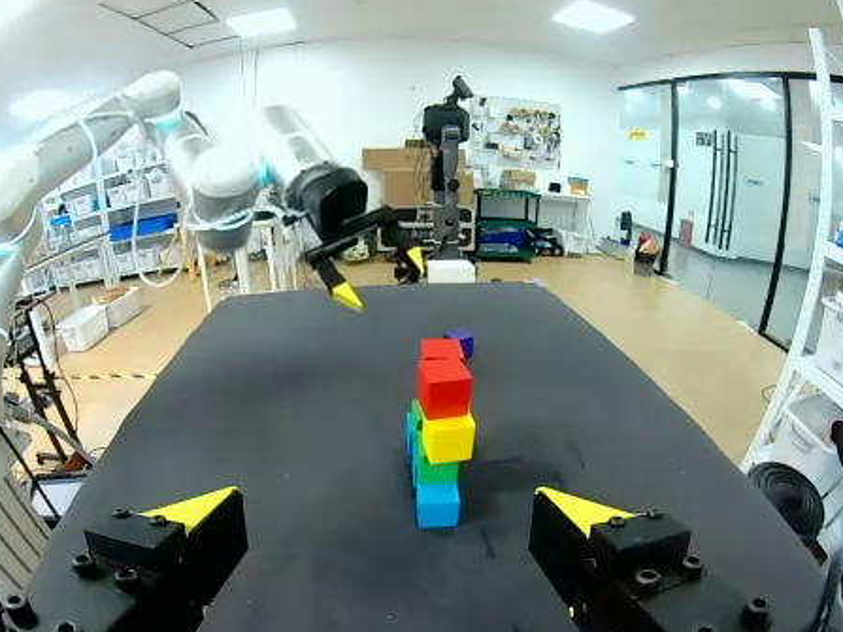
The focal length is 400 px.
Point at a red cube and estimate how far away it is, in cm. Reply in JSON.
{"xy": [447, 385], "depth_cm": 25.6}
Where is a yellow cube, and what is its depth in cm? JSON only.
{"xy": [447, 438], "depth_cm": 26.3}
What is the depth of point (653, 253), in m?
3.729
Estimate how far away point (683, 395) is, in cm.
176.2
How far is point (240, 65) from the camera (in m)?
3.230
